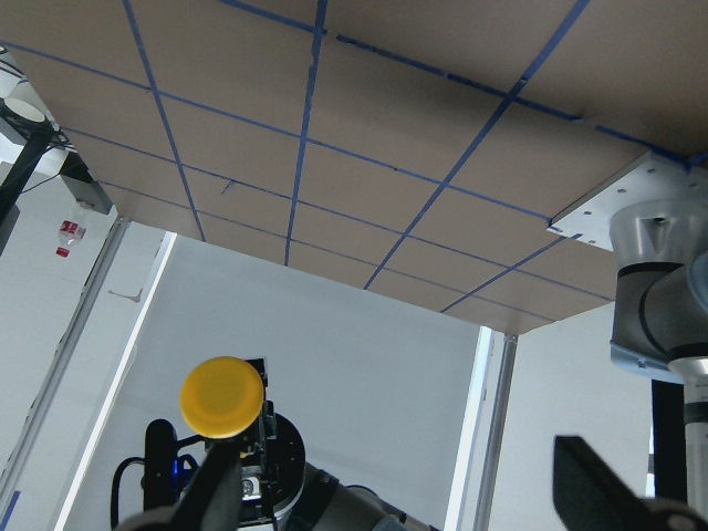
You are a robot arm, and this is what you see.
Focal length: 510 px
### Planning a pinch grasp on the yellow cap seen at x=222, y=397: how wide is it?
Around 4.4 cm

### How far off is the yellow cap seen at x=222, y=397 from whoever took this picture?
Around 27.2 cm

